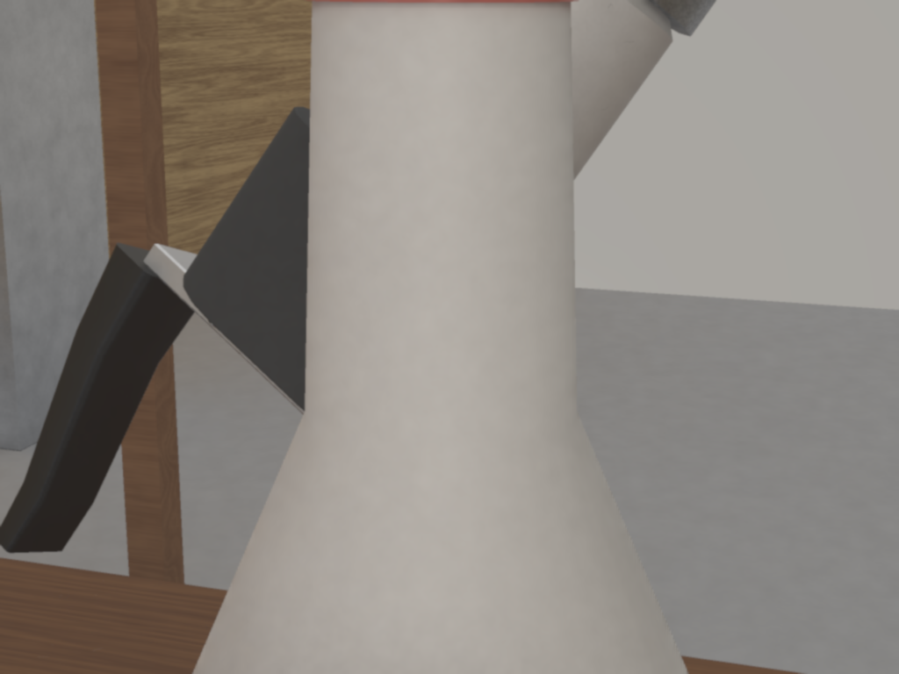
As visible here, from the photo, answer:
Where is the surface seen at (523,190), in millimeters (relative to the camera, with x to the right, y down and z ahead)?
(8, -15, 146)

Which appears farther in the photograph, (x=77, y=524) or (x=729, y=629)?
(x=729, y=629)

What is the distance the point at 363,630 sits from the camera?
0.148 meters

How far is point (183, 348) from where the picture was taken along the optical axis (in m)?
3.823

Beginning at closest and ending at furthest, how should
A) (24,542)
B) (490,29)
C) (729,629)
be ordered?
(490,29) → (24,542) → (729,629)

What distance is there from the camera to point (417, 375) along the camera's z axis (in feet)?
0.485

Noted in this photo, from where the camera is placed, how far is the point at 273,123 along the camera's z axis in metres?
4.749

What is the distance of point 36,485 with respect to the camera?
0.343 m

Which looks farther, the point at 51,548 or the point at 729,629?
the point at 729,629

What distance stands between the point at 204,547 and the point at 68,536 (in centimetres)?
218.4

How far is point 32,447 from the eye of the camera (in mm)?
3020

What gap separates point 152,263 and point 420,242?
0.663ft

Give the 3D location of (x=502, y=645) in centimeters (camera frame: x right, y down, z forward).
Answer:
(0.6, 3.2, 14.7)

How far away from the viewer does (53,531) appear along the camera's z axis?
0.353 metres

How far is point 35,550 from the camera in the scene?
1.157 ft

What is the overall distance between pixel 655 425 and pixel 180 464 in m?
1.063

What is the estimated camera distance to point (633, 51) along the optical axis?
0.288 metres

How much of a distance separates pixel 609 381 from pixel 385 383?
3.403 m

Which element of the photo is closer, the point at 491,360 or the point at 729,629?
the point at 491,360

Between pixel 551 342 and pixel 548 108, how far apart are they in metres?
0.025

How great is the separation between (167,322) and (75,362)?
24mm

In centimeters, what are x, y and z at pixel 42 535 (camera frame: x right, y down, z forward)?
(-10.2, 5.0, 35.1)

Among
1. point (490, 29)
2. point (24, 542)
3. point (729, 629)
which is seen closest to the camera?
point (490, 29)
